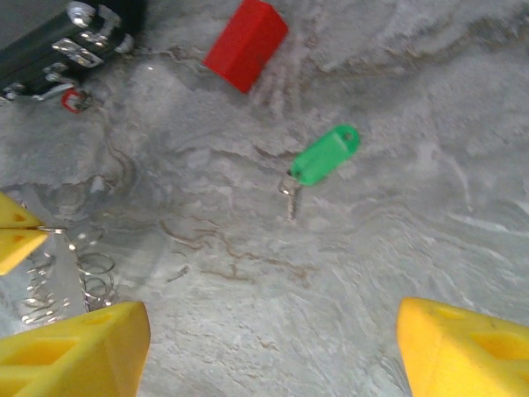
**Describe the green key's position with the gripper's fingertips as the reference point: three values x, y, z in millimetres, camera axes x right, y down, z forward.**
[40, -60, 122]

